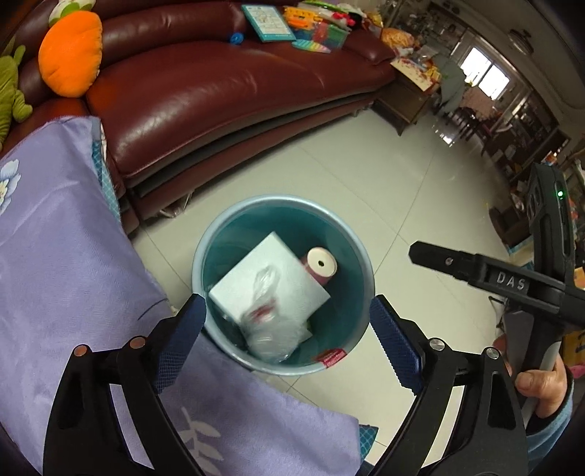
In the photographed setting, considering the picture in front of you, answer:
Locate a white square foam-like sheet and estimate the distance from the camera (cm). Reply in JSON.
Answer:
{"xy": [289, 256], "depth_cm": 33.1}

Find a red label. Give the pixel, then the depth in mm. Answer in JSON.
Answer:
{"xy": [332, 357], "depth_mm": 225}

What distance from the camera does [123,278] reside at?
156 mm

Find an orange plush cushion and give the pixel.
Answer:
(71,53)

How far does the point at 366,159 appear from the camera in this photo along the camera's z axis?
1155 mm

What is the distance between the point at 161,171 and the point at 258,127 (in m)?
0.327

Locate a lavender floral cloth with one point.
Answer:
[55,275]

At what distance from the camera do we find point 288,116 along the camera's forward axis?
702 mm

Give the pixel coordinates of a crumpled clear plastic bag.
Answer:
(269, 330)

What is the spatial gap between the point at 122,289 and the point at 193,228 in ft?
1.914

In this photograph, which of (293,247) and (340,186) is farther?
(340,186)

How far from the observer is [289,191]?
0.884m

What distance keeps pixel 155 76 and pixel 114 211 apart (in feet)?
1.318

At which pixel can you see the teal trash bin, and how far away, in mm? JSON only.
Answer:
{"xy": [205, 238], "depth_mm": 248}

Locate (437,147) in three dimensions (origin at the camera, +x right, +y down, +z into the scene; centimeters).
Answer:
(150.7, -90.4, 172.7)

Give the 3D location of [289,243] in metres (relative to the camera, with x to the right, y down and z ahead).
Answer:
(0.006, 0.009, 0.374)

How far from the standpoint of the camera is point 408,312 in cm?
77.5

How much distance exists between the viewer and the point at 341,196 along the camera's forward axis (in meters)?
0.951

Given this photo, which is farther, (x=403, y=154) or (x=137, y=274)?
(x=403, y=154)

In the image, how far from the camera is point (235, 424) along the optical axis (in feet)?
0.412

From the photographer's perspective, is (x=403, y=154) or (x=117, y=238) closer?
(x=117, y=238)

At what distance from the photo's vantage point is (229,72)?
0.452 metres

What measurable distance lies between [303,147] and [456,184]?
4.778 ft
